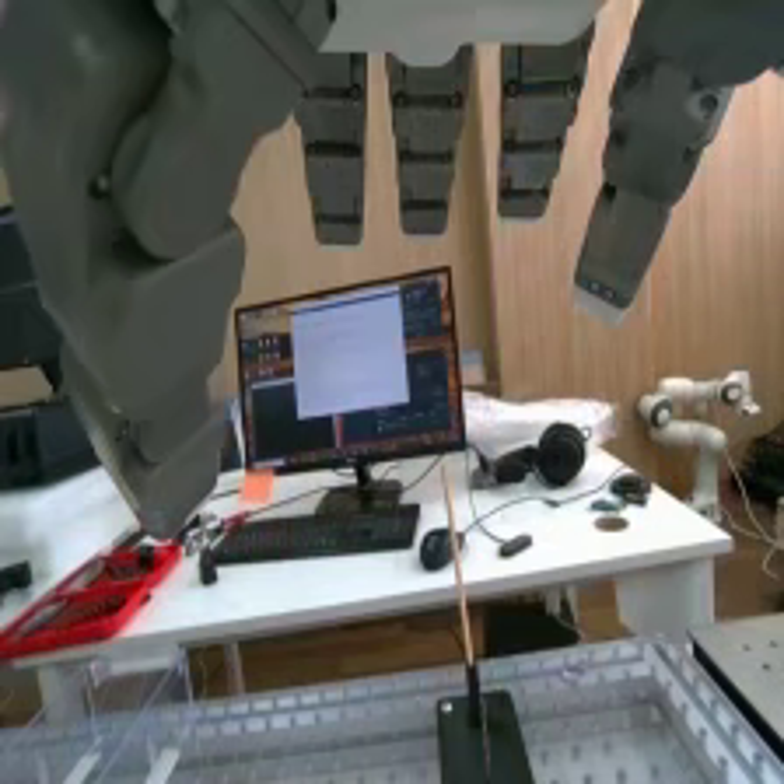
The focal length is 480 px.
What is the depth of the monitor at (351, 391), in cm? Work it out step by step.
True size ≈ 53.3 cm
Edges: (244, 401), (460, 382)
Apparent size = sqrt((460 - 244)^2 + (401 - 382)^2) = 217 px
Distance from the camera = focal length * true size / apparent size = 480 * 53.3 / 217 = 117.9 cm
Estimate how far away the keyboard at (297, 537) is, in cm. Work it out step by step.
True size ≈ 43.1 cm
Edges: (217, 546), (415, 526)
Apparent size = sqrt((415 - 217)^2 + (546 - 526)^2) = 199 px
Distance from the camera = focal length * true size / apparent size = 480 * 43.1 / 199 = 104.0 cm
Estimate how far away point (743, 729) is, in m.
0.370
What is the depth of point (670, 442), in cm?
252.2
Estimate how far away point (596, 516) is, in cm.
91.4
